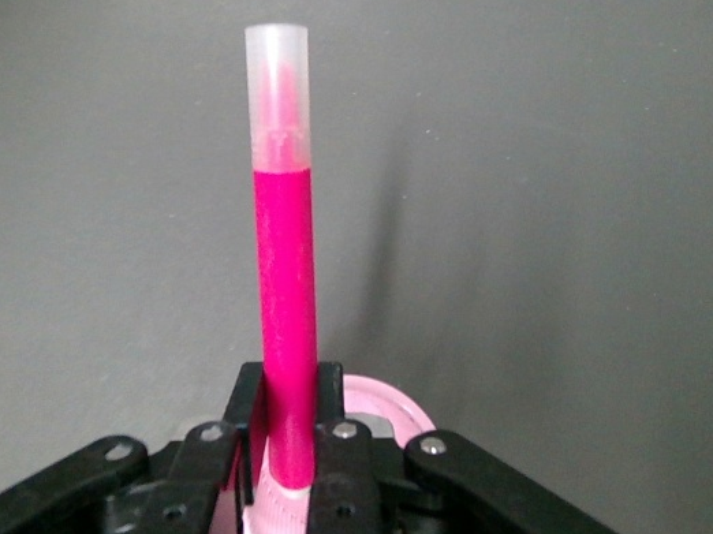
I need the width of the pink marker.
0.014 m
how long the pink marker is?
0.125 m
